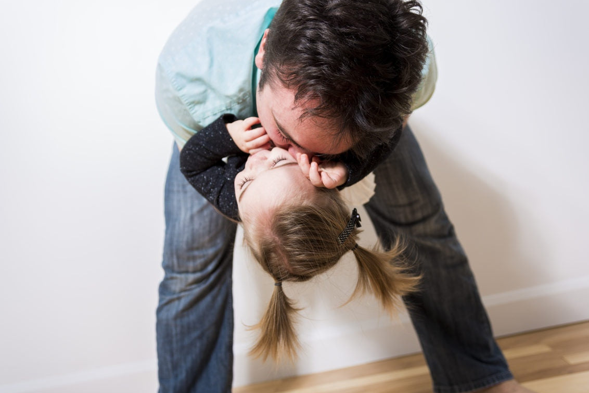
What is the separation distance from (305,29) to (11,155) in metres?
0.97

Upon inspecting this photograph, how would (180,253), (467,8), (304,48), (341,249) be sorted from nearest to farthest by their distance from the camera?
(304,48), (341,249), (180,253), (467,8)

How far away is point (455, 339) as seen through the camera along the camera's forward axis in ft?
4.07

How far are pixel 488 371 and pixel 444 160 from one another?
553mm

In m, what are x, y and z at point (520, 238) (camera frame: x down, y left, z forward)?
(0.12, -0.63, 1.51)

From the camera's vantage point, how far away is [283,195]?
0.85 meters

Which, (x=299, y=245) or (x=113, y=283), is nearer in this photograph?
(x=299, y=245)

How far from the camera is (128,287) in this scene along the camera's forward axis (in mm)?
1460

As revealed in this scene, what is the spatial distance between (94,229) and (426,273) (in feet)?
2.83

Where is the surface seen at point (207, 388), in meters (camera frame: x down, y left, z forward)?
(0.42, 0.19, 1.16)

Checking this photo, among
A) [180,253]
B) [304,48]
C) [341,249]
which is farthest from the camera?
[180,253]

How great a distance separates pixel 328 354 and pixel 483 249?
527 mm

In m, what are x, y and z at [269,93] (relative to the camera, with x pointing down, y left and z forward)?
(-0.16, 0.04, 0.83)

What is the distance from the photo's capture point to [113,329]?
1489 millimetres

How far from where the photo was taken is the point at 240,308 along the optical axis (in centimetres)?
146

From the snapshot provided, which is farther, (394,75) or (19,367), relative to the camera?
(19,367)

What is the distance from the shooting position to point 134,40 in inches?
52.3

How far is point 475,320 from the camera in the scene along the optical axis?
1.22m

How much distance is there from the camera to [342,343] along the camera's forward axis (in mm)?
1503

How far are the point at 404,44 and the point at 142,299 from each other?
1037 mm

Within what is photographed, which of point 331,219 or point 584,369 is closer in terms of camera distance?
point 331,219

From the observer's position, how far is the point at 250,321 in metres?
1.47

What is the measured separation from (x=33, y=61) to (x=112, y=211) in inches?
16.6
